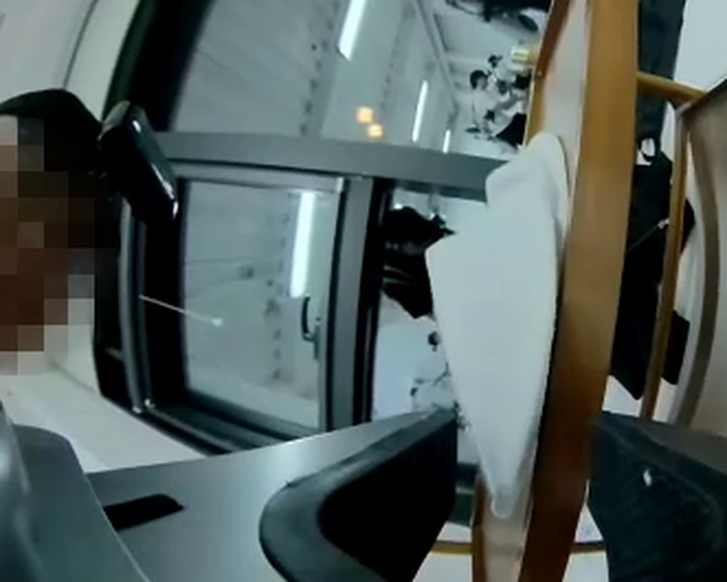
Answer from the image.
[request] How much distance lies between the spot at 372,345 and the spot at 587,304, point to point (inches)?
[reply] 33.7
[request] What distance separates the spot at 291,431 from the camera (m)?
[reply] 1.100
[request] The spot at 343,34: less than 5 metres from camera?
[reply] Yes
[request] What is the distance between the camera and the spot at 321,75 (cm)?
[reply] 336.8
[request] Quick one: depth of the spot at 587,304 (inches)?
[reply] 3.6
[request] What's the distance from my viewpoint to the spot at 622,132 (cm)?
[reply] 8.1
